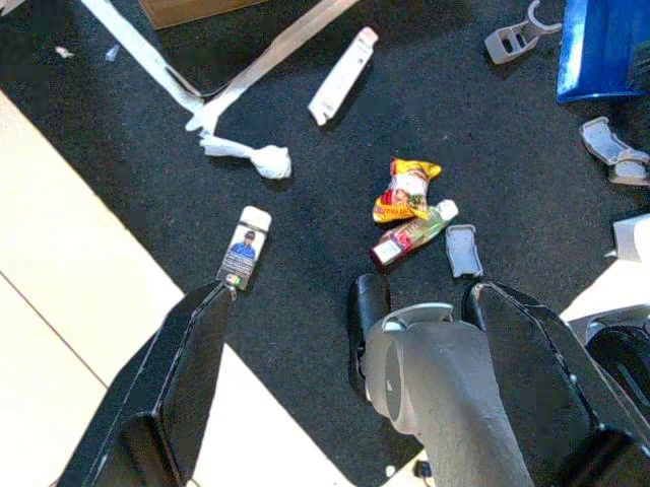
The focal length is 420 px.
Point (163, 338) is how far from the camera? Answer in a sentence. Point (163, 338) sits about 8.0 centimeters away.
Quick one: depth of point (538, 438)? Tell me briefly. Maybe 7.9 centimeters.
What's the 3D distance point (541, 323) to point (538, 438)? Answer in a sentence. I get 2.3 centimeters.
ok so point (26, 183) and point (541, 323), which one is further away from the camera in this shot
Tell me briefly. point (26, 183)
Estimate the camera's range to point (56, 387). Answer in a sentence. I'd estimate 62.8 centimeters.
